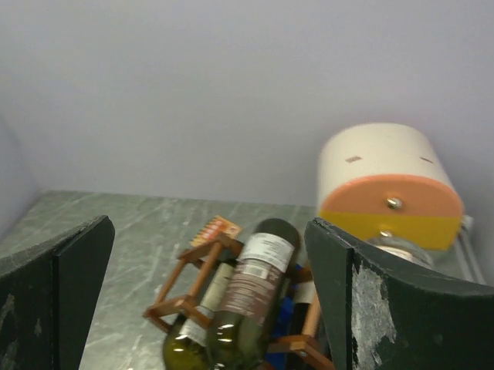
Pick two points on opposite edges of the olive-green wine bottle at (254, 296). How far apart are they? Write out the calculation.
Actual span ≈ 6.4 cm
Endpoints: (228, 288), (278, 304)
Span in the image = √((278 - 228)² + (304 - 288)²) = 52 px
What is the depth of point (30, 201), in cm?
103.0
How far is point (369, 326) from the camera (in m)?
0.086
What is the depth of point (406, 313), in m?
0.069
